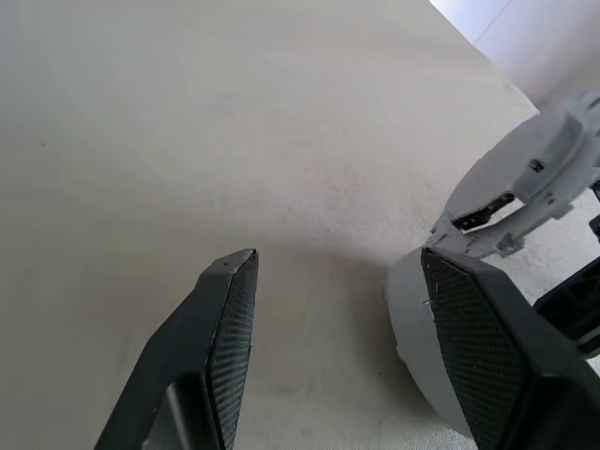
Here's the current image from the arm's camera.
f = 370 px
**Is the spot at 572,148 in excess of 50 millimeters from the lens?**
Yes.

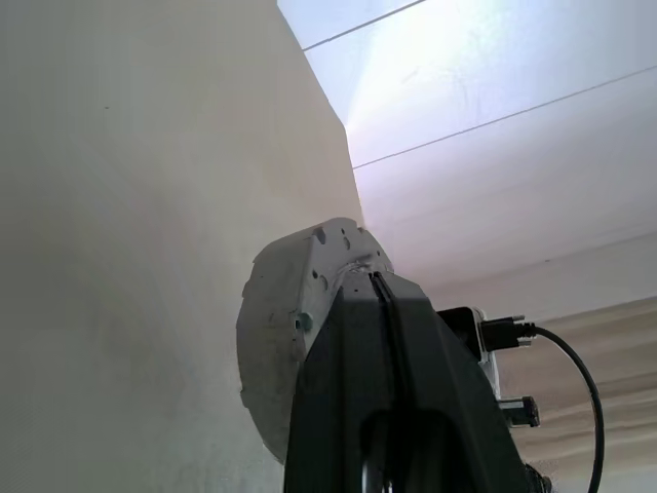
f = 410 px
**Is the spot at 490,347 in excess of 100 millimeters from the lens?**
Yes.

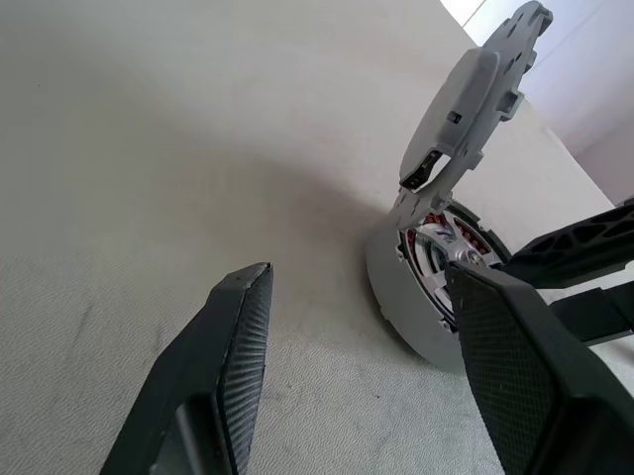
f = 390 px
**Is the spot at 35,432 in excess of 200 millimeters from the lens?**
No.

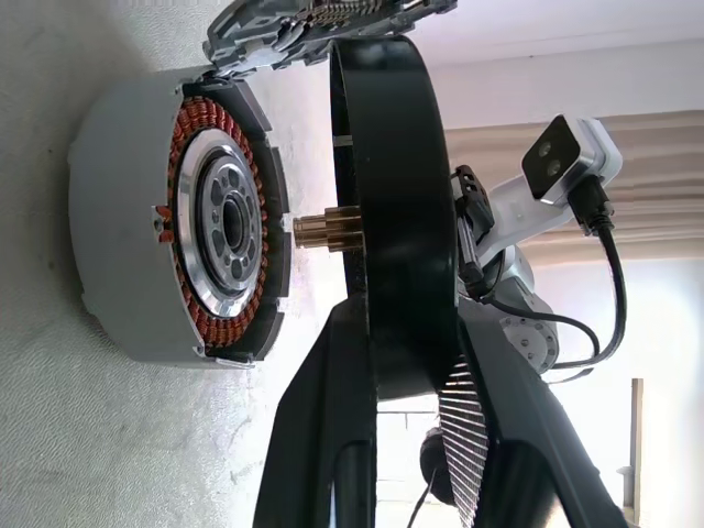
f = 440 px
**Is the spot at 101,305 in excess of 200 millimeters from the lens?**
No.

